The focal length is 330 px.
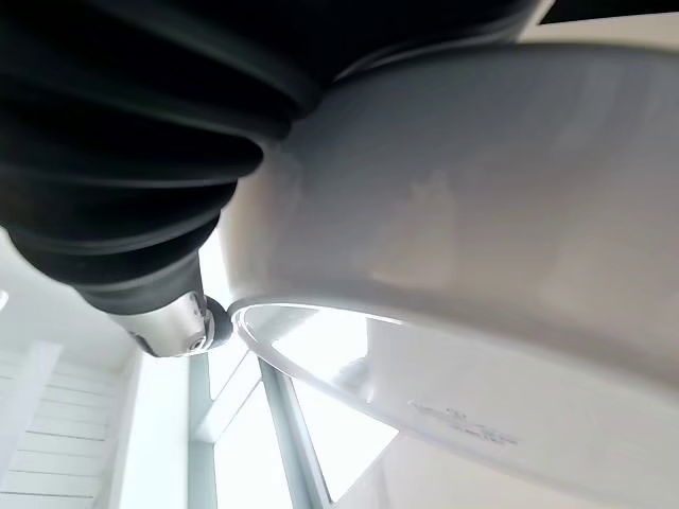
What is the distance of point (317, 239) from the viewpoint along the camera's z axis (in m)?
0.077

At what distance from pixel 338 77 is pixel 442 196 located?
0.033 m

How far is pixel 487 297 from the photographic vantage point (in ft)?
0.205

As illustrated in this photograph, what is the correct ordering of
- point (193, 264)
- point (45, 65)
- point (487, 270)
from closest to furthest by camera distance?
point (45, 65) < point (487, 270) < point (193, 264)

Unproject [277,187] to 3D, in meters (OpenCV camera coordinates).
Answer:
(-0.011, -0.020, 0.081)

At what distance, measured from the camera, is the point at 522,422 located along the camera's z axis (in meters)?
0.196

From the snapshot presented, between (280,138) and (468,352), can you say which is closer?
(280,138)

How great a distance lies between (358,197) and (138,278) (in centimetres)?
5.7

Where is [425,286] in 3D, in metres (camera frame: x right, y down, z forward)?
(0.021, 0.003, 0.067)

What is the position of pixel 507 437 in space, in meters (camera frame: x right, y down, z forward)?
(0.111, 0.100, 0.202)

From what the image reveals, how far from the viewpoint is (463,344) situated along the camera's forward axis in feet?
0.619

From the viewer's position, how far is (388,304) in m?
0.071

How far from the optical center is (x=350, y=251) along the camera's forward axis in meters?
0.074

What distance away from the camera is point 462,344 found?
190 mm

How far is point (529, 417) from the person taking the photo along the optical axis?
19.5 cm

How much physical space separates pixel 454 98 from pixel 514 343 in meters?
0.046

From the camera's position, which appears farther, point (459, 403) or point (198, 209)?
point (459, 403)

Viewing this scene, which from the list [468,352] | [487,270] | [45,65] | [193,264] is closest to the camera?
[45,65]

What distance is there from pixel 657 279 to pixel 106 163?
0.089 meters

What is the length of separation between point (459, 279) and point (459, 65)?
0.130 ft

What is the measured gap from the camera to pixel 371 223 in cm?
7.0

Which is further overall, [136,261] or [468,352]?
[468,352]

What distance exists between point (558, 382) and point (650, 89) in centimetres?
23.3
